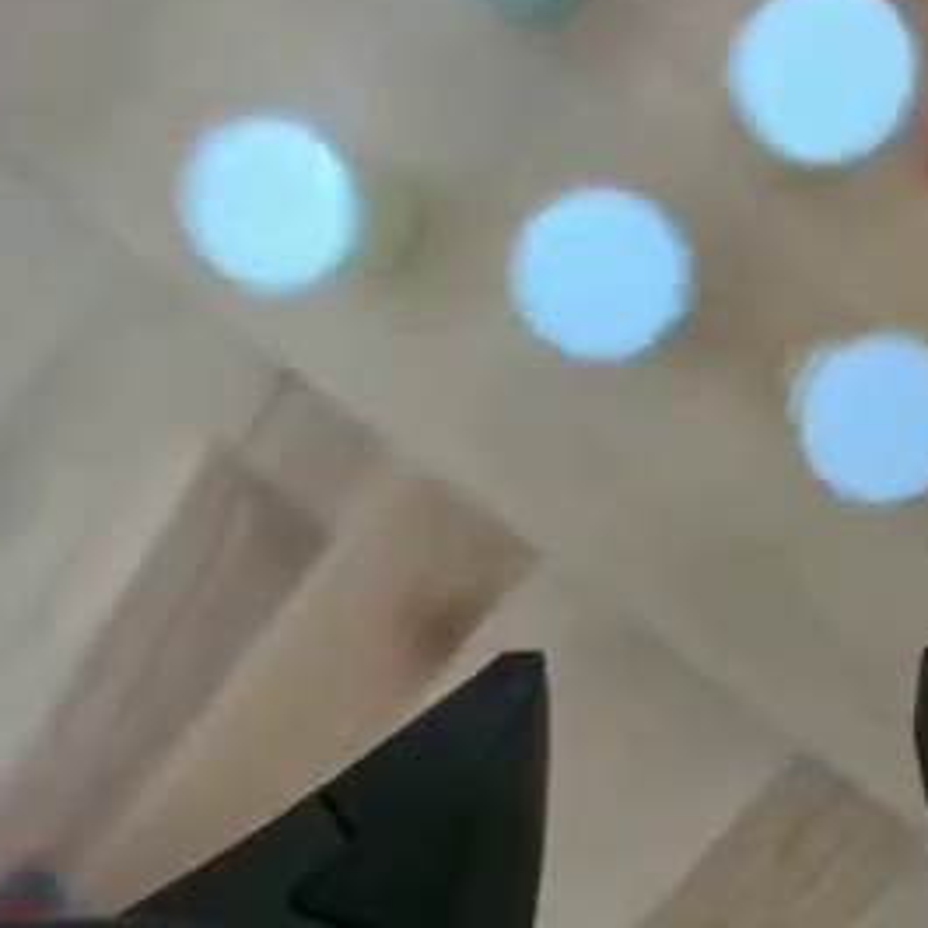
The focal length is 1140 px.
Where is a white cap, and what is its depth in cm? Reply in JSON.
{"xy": [821, 61], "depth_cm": 16.9}
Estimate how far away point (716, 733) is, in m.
0.303
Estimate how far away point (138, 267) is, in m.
0.282
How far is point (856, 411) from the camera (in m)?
0.178
